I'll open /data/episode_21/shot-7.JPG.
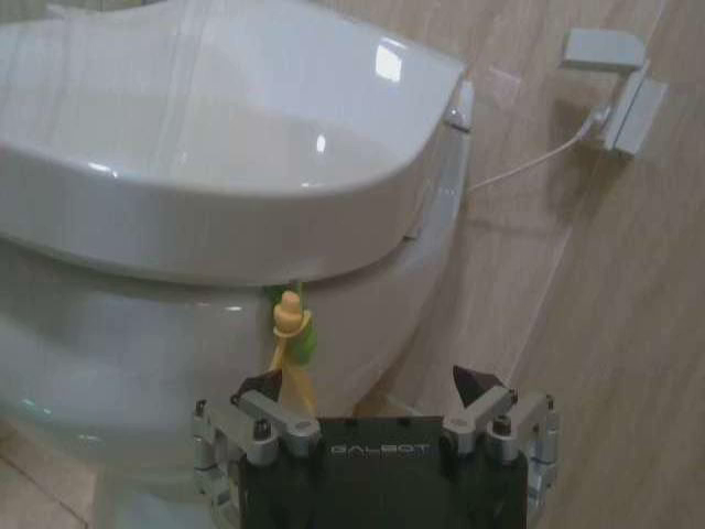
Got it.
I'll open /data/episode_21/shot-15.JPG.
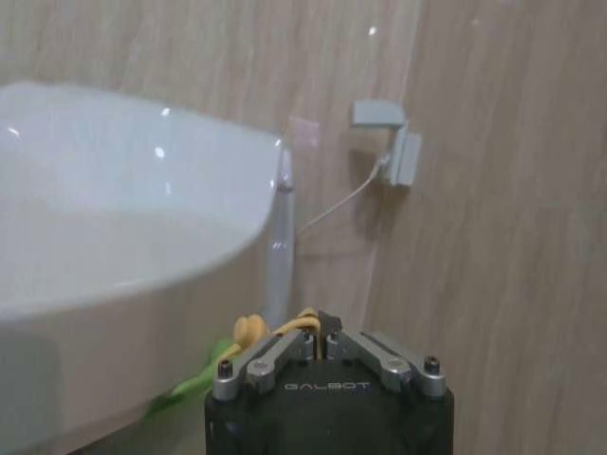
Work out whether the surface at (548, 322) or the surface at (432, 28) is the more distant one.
The surface at (432, 28)

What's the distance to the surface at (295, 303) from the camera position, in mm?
Roughly 803 mm

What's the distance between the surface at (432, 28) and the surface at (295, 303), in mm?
Roughly 578 mm

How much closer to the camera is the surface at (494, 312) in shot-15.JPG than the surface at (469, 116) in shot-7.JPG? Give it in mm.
275 mm

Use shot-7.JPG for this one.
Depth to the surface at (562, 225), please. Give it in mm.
Roughly 743 mm

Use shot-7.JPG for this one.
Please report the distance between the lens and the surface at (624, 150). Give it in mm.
Roughly 577 mm

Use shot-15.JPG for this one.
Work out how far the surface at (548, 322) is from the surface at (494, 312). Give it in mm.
Roughly 65 mm

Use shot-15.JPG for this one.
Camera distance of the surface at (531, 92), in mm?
Roughly 334 mm

